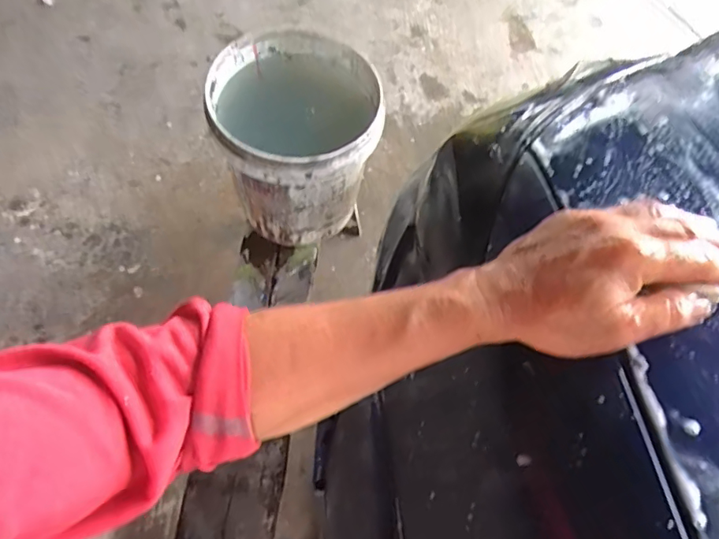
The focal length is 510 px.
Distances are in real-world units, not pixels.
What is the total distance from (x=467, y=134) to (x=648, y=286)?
0.252m

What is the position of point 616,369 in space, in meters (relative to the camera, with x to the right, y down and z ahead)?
(0.155, 0.060, 0.310)

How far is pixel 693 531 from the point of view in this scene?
0.254 meters

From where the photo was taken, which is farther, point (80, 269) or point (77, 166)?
point (77, 166)

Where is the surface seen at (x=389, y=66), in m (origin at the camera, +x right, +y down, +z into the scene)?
(0.123, -0.846, 2.140)

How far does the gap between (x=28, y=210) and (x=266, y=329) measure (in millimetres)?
1764

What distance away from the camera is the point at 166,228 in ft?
5.875

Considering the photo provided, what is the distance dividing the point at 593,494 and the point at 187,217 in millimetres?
1710

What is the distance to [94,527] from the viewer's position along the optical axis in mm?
295

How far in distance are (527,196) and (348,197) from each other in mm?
609

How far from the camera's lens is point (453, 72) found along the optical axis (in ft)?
7.107

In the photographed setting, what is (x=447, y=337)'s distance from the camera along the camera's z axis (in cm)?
32.8

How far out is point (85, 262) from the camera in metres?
1.637

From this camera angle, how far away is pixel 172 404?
0.299m

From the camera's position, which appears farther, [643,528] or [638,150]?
[638,150]

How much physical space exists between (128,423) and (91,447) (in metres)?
0.022

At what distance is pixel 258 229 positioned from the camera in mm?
1137

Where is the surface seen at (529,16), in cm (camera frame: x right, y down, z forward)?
(78.0, -116.4, 236.0)

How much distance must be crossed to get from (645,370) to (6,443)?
13.58 inches

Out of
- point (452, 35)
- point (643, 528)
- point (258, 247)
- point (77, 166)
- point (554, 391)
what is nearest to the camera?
point (643, 528)

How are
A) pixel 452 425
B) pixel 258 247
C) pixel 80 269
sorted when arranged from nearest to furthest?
1. pixel 452 425
2. pixel 258 247
3. pixel 80 269

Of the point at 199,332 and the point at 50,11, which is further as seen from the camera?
the point at 50,11

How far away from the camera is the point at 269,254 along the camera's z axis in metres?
1.158
